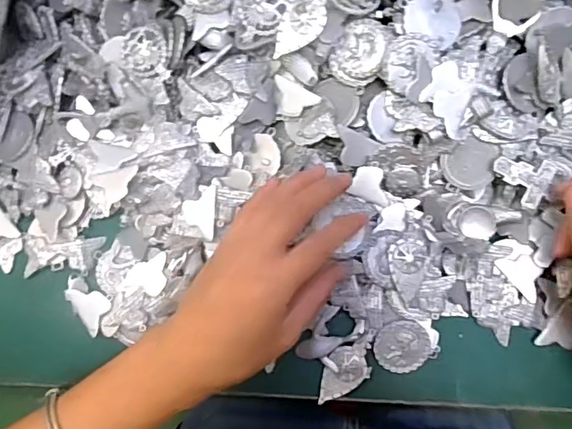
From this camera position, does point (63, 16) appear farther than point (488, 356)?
Yes

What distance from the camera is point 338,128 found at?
1.134 ft

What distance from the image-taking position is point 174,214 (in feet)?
1.194

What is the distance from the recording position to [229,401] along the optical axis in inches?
18.94

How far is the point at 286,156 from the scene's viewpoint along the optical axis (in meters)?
0.369

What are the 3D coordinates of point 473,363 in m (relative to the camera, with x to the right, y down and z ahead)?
(0.129, 0.102, 0.358)

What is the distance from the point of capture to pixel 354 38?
345mm

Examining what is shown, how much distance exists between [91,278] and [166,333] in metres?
0.110

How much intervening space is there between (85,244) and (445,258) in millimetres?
256

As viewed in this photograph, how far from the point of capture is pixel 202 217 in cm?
36.0

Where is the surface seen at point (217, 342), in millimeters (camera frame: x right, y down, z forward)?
(-38, 70, 291)

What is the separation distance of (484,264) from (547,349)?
0.233 ft

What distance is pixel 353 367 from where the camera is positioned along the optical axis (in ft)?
1.156

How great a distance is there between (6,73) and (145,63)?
0.382 ft

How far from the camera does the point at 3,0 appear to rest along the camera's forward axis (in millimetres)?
351

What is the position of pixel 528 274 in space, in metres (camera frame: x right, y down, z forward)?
(0.165, 0.041, 0.353)

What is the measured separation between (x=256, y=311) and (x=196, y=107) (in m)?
0.154

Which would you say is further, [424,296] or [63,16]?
[63,16]

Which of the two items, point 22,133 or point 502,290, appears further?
point 22,133

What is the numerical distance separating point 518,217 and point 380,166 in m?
0.099

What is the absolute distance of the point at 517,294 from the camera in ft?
1.166
